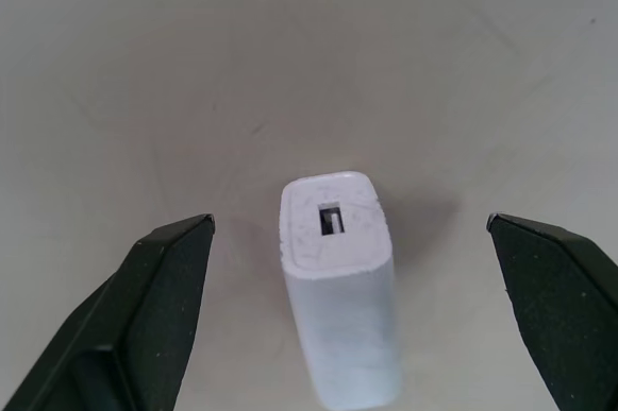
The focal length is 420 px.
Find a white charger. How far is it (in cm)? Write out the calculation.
Location: (344, 303)
Opposite edges: (288, 297), (393, 287)
Apparent span = sqrt((393 - 288)^2 + (297 - 287)^2) = 105 px
True span ≈ 2.2 cm
Depth = focal length * true span / apparent span = 420 * 2.2 / 105 = 8.8 cm
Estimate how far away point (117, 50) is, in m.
0.090
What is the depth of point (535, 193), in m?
0.112
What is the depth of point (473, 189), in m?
0.111
